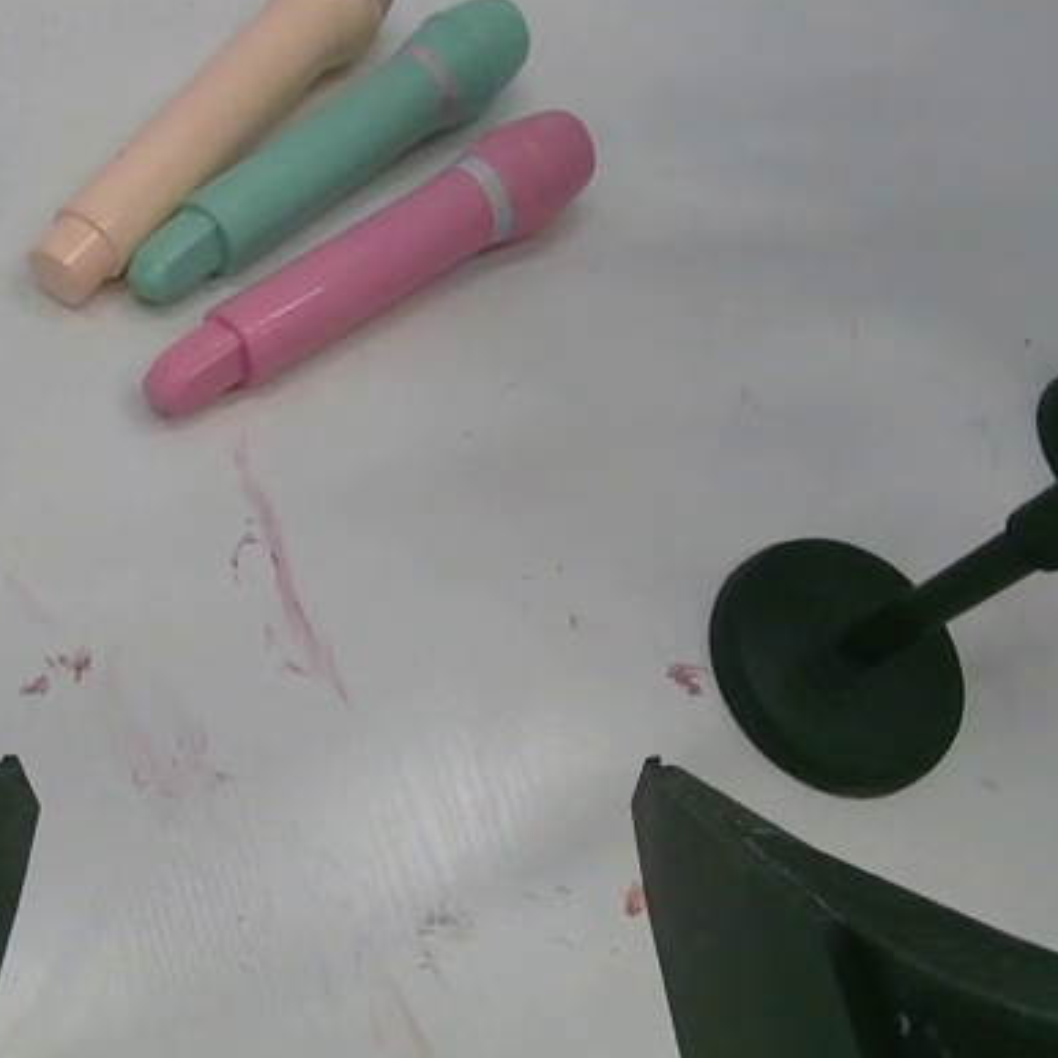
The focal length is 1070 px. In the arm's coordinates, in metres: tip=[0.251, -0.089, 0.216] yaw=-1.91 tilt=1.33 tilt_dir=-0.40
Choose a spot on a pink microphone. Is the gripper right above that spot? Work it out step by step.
Pink microphone: at (518, 179)
Spot straight below the gripper: (192, 997)
Gap right in the picture ≈ 0.107 m
Gap up in the picture ≈ 0.328 m
Picture right, in the arm's axes = (cos(yaw), sin(yaw)) = (cos(-1.91), sin(-1.91)) = (-0.333, -0.943)
Picture up, in the arm's axes = (-sin(yaw), cos(yaw)) = (0.943, -0.333)
Move = gap right × picture right + gap up × picture up = 0.107 × (-0.333, -0.943) + 0.328 × (0.943, -0.333) = (0.274, -0.210) m
Goal = tip + move = (0.251, -0.089) + (0.274, -0.210) = (0.525, -0.299) m
Length of the move = √(0.274² + (-0.210)²) = 0.345 m
Lined up (within 0.02 m)? 0.345 ≥ 0.02, so no
